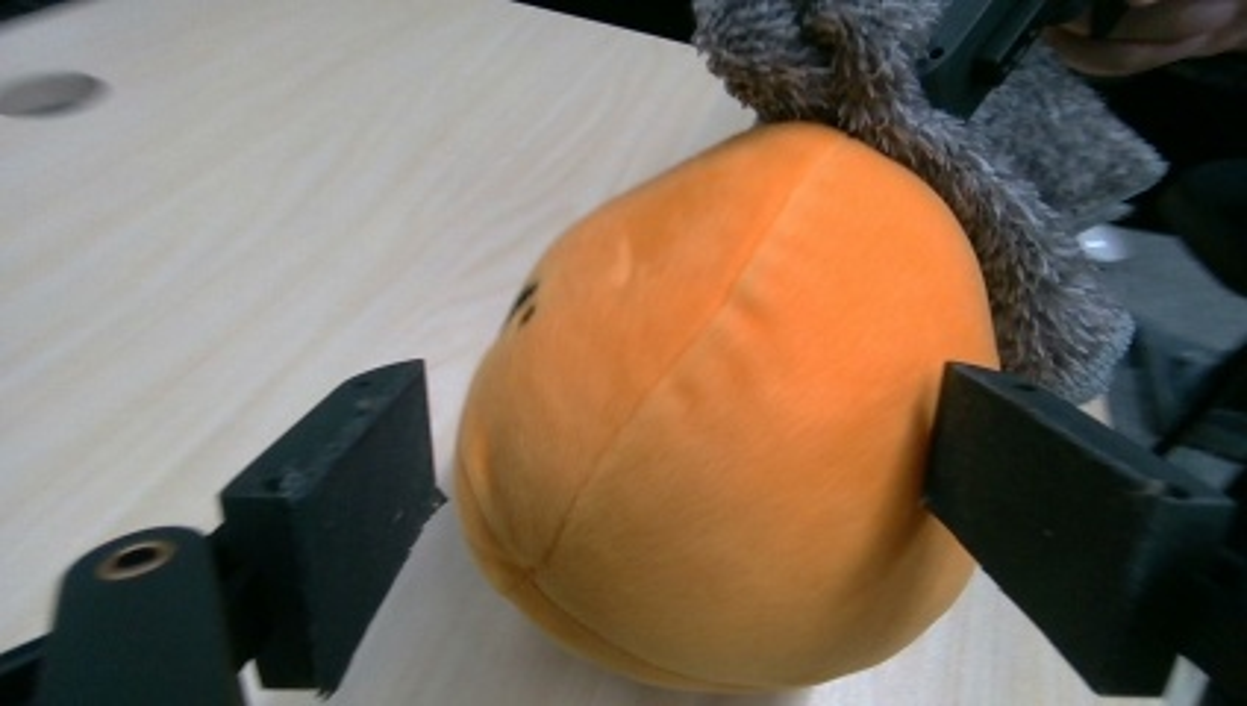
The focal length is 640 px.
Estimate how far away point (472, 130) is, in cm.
34.0
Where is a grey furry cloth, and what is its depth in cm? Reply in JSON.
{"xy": [1051, 130], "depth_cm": 16.6}
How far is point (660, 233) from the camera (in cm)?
11.6
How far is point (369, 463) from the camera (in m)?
0.076
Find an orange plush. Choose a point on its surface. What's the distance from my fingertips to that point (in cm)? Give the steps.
Where the fingertips would meet: at (677, 395), depth ~ 11.4 cm
Orange plush: at (698, 525), depth ~ 9.7 cm
Forward = object depth - fingertip depth = 9.7 - 11.4 = -1.7 cm
Right of the fingertips ~ 0.2 cm
Down from the fingertips ~ 1.9 cm
Distance = sqrt(forward**2 + right**2 + down**2) = sqrt((-1.7)**2 + 0.2**2 + 1.9**2) = 2.6 cm
